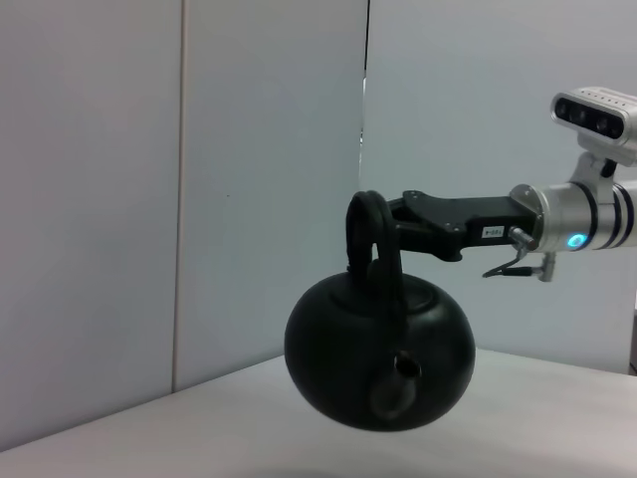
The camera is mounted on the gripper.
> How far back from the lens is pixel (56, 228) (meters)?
About 0.512 m
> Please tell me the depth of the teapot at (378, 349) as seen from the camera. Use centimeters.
About 36.7 cm
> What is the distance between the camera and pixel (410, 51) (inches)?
About 36.5 in
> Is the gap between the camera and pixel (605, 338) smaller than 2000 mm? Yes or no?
Yes
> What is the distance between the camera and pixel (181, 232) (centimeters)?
About 63.7 cm
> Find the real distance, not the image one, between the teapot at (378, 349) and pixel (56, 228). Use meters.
About 0.303 m
